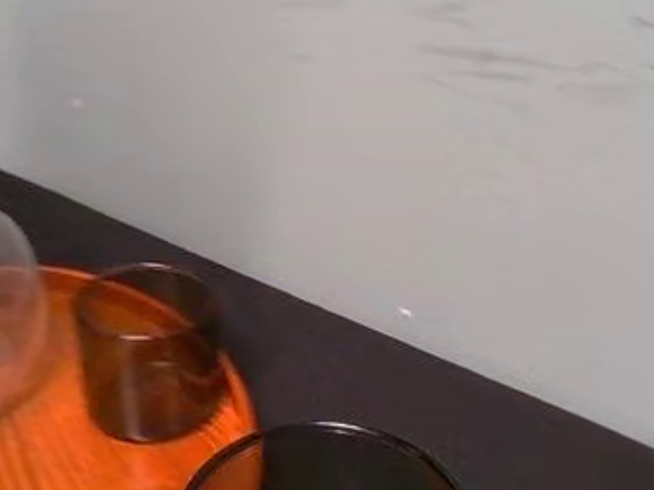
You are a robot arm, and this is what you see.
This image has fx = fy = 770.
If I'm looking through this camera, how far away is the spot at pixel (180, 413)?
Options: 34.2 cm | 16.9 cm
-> 34.2 cm
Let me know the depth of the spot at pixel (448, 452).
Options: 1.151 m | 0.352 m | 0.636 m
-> 0.352 m
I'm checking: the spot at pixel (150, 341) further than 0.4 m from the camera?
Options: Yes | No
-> No
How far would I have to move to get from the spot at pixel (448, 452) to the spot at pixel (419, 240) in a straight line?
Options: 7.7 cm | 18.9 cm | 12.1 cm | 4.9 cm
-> 12.1 cm
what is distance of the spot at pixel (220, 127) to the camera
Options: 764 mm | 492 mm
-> 492 mm
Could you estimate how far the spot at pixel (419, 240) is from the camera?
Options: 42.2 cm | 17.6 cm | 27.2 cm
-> 42.2 cm
